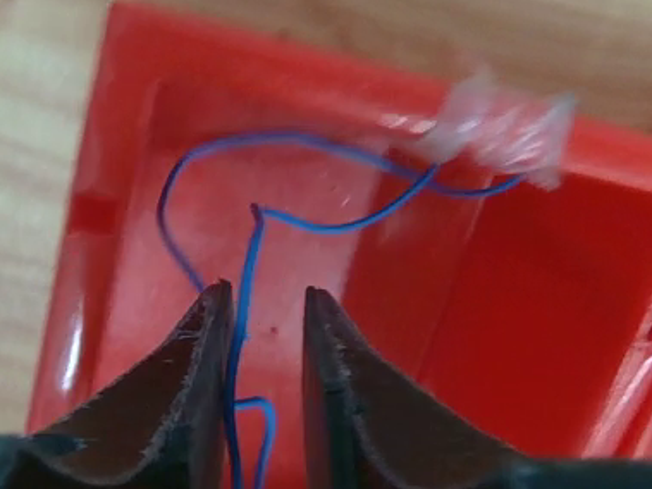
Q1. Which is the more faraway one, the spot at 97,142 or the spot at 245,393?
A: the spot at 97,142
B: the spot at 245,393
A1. B

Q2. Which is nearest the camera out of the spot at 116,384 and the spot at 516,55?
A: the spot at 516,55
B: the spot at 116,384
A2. B

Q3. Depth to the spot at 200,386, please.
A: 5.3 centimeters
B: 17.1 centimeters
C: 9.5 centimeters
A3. C

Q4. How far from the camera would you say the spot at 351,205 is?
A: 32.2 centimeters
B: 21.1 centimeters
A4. B

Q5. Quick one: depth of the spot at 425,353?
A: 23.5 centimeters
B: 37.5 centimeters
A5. A

